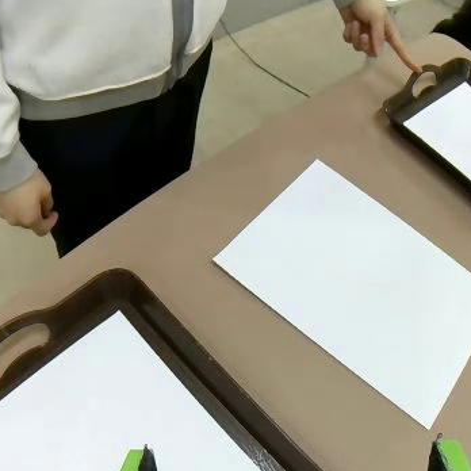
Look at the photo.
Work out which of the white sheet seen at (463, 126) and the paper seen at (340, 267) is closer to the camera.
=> the paper
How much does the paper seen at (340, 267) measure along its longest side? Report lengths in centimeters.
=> approx. 29.6 centimeters
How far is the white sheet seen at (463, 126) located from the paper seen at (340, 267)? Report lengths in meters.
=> approx. 0.362 meters
